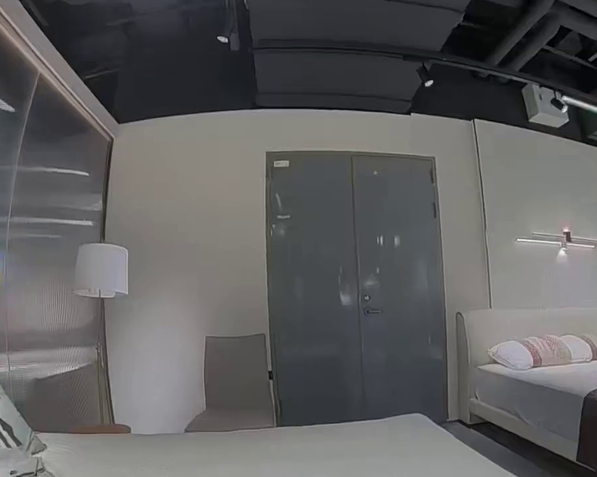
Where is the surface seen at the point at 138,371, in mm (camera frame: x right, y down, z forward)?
(-1311, 969, 2753)

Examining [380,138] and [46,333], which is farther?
[380,138]

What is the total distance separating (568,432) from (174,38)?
14.617ft

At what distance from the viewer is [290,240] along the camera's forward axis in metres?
3.040

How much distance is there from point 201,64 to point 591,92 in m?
4.124

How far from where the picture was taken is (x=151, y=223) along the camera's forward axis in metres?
3.052

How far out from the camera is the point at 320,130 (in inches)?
128.44

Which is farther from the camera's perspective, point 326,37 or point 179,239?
point 179,239

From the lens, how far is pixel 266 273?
2977 mm

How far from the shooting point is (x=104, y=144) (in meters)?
3.098

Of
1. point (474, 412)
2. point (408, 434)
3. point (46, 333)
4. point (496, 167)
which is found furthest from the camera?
point (496, 167)

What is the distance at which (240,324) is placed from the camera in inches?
113.27

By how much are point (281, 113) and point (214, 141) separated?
24.11 inches

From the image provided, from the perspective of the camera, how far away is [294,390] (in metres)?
2.774

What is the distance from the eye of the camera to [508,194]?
316.5 cm

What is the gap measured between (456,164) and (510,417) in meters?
2.226

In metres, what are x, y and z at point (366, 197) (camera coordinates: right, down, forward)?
(0.545, -0.352, 3.135)

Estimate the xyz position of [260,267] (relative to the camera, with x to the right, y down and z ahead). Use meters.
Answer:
(-0.295, 0.217, 2.985)

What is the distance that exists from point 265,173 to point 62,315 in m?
1.866

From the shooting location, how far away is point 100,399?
2.488 m

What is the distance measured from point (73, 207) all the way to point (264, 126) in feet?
5.398

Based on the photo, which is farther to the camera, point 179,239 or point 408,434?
point 179,239

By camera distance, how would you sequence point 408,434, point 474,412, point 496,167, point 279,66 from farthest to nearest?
point 496,167
point 279,66
point 474,412
point 408,434
